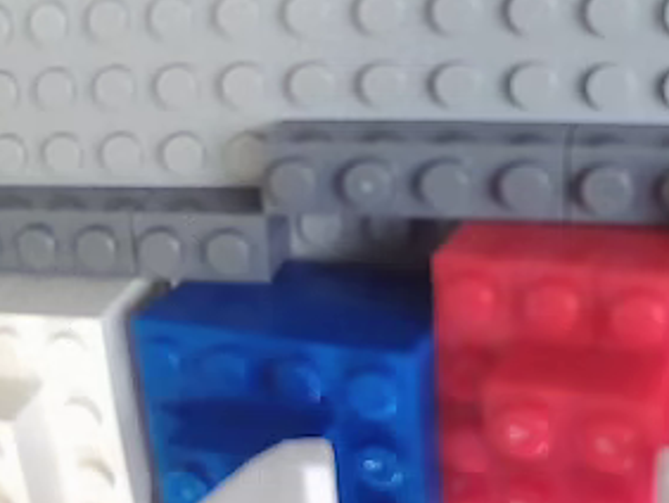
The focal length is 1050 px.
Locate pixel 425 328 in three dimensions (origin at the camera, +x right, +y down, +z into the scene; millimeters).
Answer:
(10, 8, 115)

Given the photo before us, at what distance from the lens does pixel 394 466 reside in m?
0.11

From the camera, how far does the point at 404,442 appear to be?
0.365 feet

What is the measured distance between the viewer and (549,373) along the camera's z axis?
4.21 inches

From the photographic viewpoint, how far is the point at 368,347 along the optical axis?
111 mm

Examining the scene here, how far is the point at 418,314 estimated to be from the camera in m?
0.12

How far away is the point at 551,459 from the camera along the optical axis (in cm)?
10.8

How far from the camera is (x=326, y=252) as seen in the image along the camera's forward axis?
130 mm

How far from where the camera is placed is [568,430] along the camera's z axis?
10.6 cm

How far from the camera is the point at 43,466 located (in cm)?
12.3
